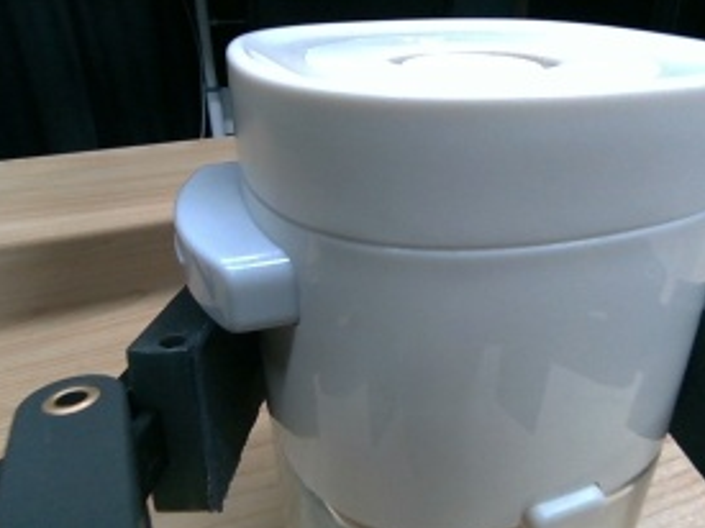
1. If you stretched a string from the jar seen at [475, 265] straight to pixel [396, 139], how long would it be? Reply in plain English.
Roughly 1.5 centimeters.
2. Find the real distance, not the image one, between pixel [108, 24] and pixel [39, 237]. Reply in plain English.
About 157.2 centimeters, straight-line.
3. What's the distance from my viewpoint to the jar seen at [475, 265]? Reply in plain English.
Around 5.6 centimeters.
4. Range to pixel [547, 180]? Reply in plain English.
5.3 centimeters or so.
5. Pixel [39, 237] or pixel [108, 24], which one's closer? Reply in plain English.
Pixel [39, 237] is nearer the lens.
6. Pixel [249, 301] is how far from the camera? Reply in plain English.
Looks like 6.6 centimeters.
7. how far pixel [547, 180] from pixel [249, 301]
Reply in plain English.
Best guess: 3.6 centimeters.
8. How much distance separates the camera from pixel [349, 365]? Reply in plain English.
Around 6.7 centimeters.
